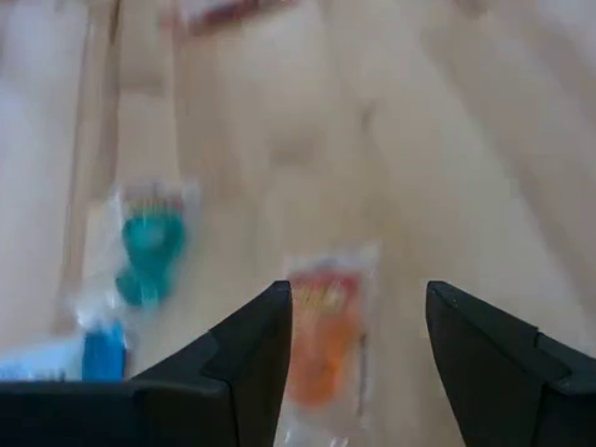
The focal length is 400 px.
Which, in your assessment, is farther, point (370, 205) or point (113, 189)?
point (113, 189)

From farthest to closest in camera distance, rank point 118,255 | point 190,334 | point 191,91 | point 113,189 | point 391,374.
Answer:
point 191,91 > point 113,189 > point 118,255 > point 190,334 > point 391,374

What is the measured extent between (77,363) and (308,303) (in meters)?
0.081

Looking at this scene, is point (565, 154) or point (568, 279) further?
point (565, 154)

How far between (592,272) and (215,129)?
0.170 metres

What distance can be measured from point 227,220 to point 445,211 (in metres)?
0.088

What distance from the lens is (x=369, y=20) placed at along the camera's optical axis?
0.740ft

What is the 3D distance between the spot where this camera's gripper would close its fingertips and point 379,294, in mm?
35

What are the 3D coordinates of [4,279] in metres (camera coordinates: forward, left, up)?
(0.177, 0.124, -0.024)

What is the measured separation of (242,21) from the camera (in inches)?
9.74

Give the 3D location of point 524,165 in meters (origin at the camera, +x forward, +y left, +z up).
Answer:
(0.157, -0.092, 0.023)

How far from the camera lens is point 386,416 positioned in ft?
0.396

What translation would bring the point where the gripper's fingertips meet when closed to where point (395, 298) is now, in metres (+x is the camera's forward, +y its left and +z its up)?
(0.031, -0.017, -0.006)

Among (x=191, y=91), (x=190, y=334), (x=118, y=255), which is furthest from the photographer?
(x=191, y=91)

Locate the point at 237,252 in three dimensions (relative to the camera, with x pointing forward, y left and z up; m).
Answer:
(0.162, 0.024, -0.012)

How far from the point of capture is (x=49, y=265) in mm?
177

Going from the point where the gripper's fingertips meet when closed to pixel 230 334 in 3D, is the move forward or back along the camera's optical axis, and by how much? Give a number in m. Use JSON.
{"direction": "back", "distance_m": 0.034}

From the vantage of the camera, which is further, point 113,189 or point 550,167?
point 113,189

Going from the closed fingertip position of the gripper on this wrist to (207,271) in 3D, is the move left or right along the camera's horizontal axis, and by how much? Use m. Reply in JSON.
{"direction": "left", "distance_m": 0.052}

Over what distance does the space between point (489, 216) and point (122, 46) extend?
237 millimetres

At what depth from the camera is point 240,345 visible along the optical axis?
0.228ft

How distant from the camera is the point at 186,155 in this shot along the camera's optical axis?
0.642 ft

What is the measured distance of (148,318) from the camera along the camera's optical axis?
0.154 m

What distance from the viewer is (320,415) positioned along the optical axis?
0.124 metres

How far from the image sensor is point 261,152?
188mm

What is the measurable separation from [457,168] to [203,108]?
130 millimetres
